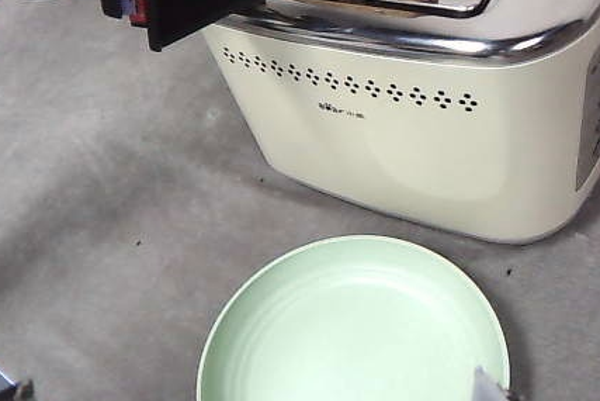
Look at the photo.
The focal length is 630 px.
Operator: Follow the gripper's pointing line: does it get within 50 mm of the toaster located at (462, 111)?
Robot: no
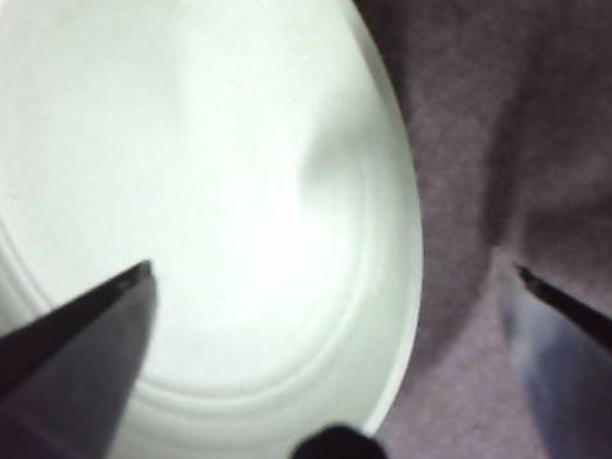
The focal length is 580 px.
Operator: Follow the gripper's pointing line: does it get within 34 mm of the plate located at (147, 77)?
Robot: no
